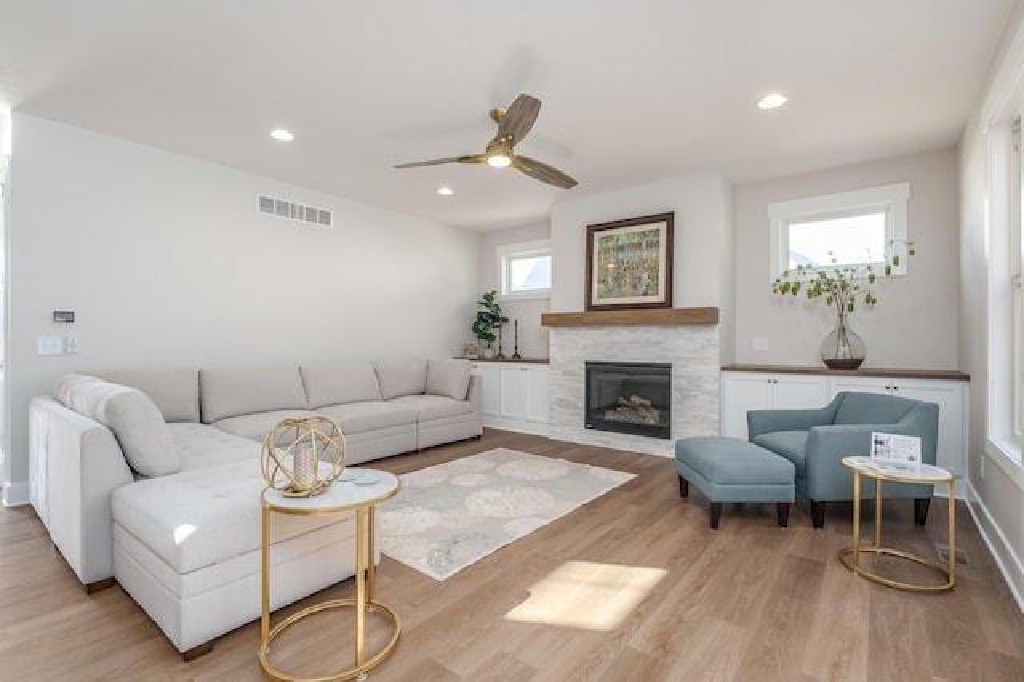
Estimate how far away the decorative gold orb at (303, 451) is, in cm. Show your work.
Opposite edges: (260, 456), (346, 456)
True span ~ 30.5 cm
Apparent span = 346 - 260 = 86 px
Focal length ~ 480 px
Depth = focal length * true span / apparent span = 480 * 30.5 / 86 = 170.2 cm
